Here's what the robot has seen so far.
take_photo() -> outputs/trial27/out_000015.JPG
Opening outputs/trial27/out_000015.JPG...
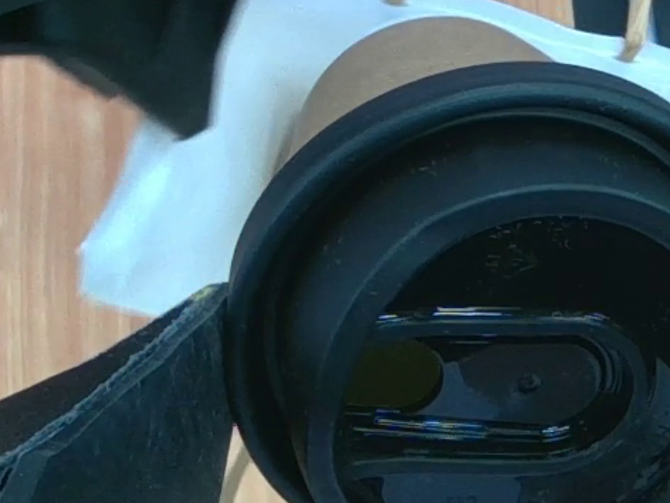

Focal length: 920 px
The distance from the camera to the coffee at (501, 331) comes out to 12.4 centimetres.
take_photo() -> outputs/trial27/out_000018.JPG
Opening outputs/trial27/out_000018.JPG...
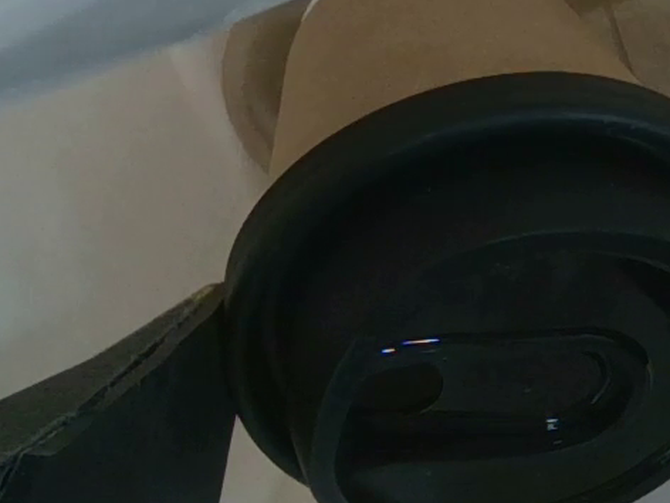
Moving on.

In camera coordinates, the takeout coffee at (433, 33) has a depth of 15.2 centimetres.
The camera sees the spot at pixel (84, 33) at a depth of 35.9 centimetres.
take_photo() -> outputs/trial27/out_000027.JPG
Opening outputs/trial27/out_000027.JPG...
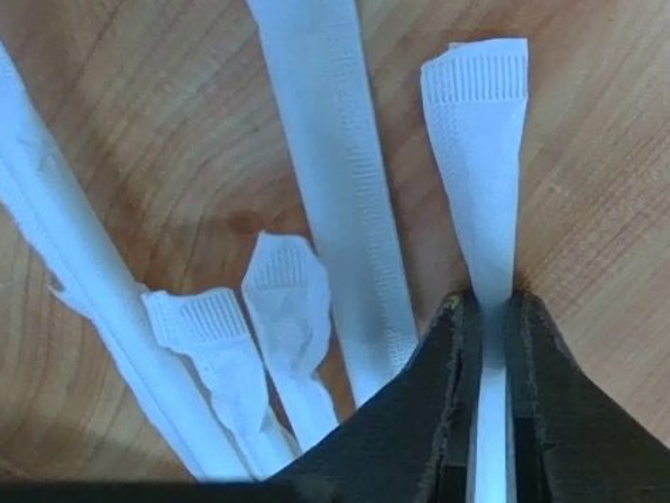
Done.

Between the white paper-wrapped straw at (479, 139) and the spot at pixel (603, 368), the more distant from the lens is the spot at pixel (603, 368).
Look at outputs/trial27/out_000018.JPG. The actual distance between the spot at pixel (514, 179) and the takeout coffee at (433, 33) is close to 4.5 centimetres.
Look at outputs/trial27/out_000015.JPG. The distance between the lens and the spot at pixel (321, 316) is 12.2 centimetres.
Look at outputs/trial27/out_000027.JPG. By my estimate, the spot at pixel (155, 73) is 13.2 centimetres from the camera.
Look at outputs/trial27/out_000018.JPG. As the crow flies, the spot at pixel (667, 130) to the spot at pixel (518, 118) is 2.1 centimetres.
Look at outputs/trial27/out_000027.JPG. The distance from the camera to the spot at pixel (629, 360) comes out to 15.2 centimetres.
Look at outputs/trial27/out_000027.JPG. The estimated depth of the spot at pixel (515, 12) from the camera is 11.5 centimetres.
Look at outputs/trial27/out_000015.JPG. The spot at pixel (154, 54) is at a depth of 26.2 centimetres.
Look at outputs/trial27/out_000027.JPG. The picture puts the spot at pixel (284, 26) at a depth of 12.1 centimetres.
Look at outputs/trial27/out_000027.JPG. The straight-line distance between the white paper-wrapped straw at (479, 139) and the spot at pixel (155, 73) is 4.5 centimetres.
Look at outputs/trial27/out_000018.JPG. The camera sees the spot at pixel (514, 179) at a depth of 11.7 centimetres.
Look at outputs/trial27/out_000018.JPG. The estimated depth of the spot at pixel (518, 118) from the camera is 11.7 centimetres.
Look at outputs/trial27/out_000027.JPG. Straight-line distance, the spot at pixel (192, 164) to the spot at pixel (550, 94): 5.4 centimetres.
